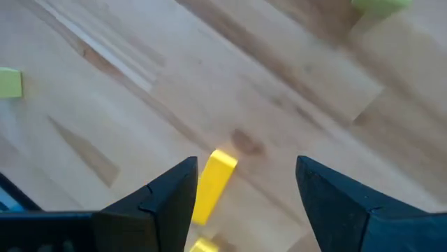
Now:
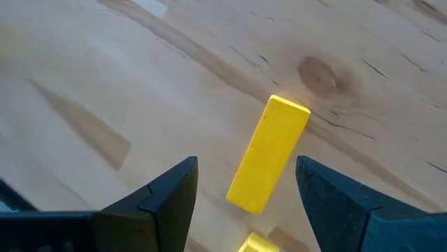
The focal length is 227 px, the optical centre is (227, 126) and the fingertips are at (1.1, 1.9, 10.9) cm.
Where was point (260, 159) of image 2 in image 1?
[204, 189]
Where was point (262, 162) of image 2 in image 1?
[205, 192]
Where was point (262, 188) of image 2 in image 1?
[206, 209]
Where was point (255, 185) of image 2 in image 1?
[201, 206]
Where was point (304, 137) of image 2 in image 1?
[234, 177]
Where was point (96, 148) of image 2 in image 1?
[93, 169]
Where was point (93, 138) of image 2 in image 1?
[91, 162]
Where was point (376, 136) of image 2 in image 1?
[276, 181]
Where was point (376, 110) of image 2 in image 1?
[276, 166]
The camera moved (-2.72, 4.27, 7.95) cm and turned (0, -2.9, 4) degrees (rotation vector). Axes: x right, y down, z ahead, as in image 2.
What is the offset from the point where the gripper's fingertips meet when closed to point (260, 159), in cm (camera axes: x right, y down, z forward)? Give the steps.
Same point in image 1: (204, 189)
Lens distortion: small
Without the rotation = (204, 189) rotated by (0, 2.9, -4) degrees = (220, 190)
Shift in x = 220 - 260 = -40 px
Pixels from centre = 220 - 227 = -7 px
Depth = (focal length * move right - pixels from centre * move ahead) / shift = (227 * (-2.72) - (-7) * 7.95) / (-40) = (-617.44 - (-55.65)) / (-40) = -561.79 / (-40) = 14.0 cm
Right of the camera = (x - centre x) * depth / focal length = (260 - 227) * 14.0 / 227 = 2.0 cm
Down from the camera = (y - centre y) * depth / focal length = (159 - 126) * 14.0 / 227 = 2.0 cm
Offset = (right, down, depth) - fingertips = (2.0, 2.0, 14.0) - (1.1, 1.9, 10.9) = (0.9, 0.1, 3.1) cm
Between the fingers? no
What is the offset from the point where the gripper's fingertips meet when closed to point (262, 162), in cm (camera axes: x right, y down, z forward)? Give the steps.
Same point in image 1: (205, 192)
Lens distortion: small
Without the rotation = (205, 192) rotated by (0, 2.9, -4) degrees = (221, 193)
Shift in x = 221 - 262 = -41 px
Pixels from centre = 221 - 227 = -6 px
Depth = (focal length * move right - pixels from centre * move ahead) / shift = (227 * (-2.72) - (-6) * 7.95) / (-41) = (-617.44 - (-47.7)) / (-41) = -569.74 / (-41) = 13.9 cm
Right of the camera = (x - centre x) * depth / focal length = (262 - 227) * 13.9 / 227 = 2.1 cm
Down from the camera = (y - centre y) * depth / focal length = (162 - 126) * 13.9 / 227 = 2.2 cm
Offset = (right, down, depth) - fingertips = (2.1, 2.2, 13.9) - (1.1, 1.9, 10.9) = (1.0, 0.3, 3.0) cm
Between the fingers? no
